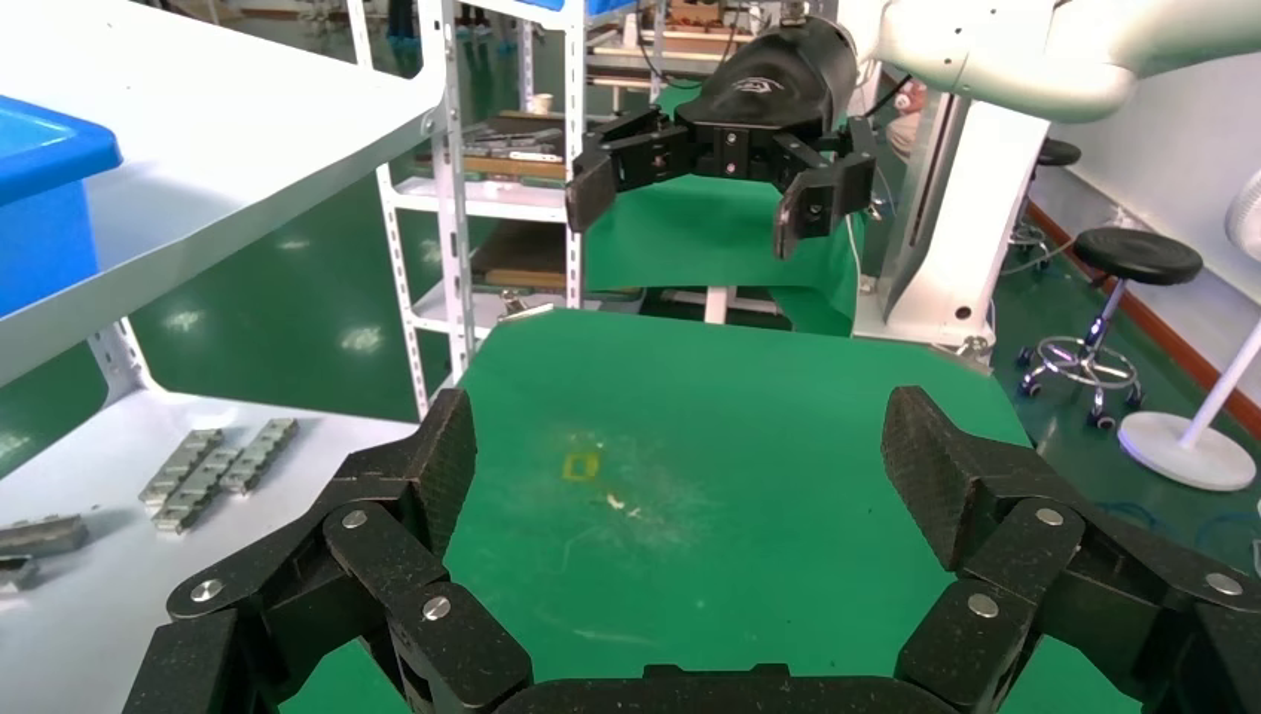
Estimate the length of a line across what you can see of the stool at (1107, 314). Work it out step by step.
True size ≈ 56.1 cm
Edges: (1078, 383), (1144, 232)
Size in pixels = √((1144 − 1078)² + (383 − 232)²) = 165 px
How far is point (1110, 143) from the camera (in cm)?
296.2
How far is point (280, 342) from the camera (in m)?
2.26
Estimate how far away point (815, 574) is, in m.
0.51
